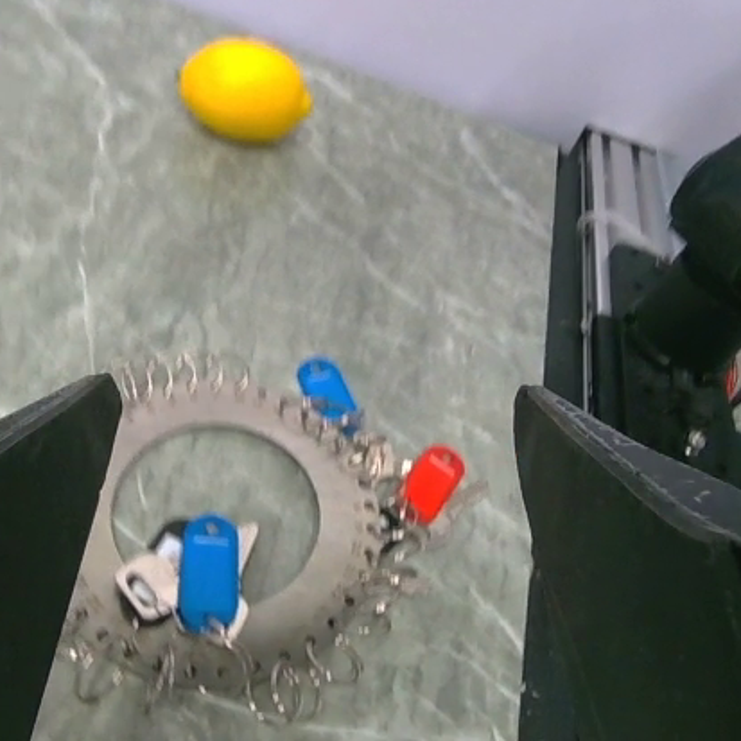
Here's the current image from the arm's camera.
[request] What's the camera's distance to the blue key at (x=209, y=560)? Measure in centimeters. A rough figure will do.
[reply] 27 cm.
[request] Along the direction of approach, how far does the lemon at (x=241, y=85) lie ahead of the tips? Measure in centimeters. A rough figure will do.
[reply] 33 cm.
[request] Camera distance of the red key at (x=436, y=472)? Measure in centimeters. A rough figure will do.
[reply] 33 cm.
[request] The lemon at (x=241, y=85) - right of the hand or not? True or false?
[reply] False.
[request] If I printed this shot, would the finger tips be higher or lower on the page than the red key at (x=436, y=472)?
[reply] Higher.
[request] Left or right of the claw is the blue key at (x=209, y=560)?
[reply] Left.
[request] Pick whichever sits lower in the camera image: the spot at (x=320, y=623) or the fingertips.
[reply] The spot at (x=320, y=623).
